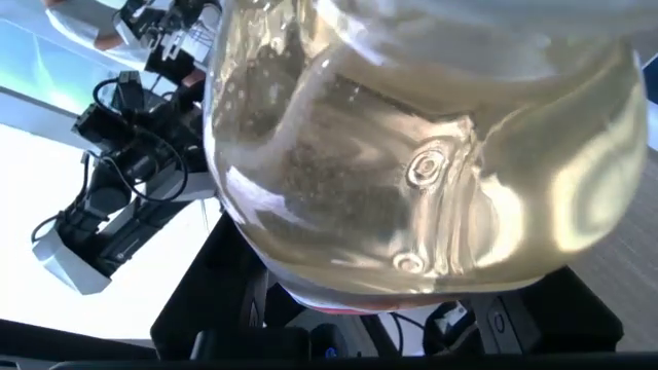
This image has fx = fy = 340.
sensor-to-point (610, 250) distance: 303 mm
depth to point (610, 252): 303 mm
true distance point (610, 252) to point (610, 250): 2 mm
